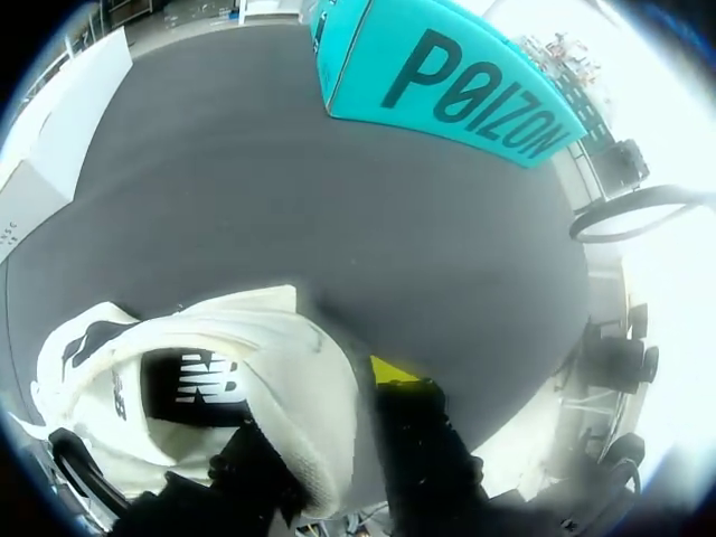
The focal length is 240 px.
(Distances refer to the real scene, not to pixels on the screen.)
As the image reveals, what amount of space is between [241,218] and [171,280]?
7.4 centimetres

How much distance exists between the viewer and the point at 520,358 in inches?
9.14

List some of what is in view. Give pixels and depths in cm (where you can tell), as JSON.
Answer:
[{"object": "shoe", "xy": [223, 347]}, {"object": "teal box", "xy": [448, 77], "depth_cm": 15.6}, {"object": "heel wall", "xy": [302, 393]}]

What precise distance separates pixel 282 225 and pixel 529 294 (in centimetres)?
31.7

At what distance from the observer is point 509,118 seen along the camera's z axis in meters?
0.202

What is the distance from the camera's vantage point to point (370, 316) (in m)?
0.184

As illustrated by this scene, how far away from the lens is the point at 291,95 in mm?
203

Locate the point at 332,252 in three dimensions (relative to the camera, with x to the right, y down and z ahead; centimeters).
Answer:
(-1.4, -1.4, 18.4)

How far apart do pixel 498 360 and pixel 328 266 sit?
0.716 feet

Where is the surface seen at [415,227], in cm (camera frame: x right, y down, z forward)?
(6.0, -3.9, 21.2)

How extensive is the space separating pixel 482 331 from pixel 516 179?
0.267m

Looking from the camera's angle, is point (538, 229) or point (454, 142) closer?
point (454, 142)

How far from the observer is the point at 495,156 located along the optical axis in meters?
0.291

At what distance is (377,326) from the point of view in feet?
0.603

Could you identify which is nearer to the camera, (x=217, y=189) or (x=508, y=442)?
(x=217, y=189)

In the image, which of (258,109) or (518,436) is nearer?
(258,109)

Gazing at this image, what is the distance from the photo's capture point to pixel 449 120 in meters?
0.221

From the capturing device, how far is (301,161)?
191 millimetres
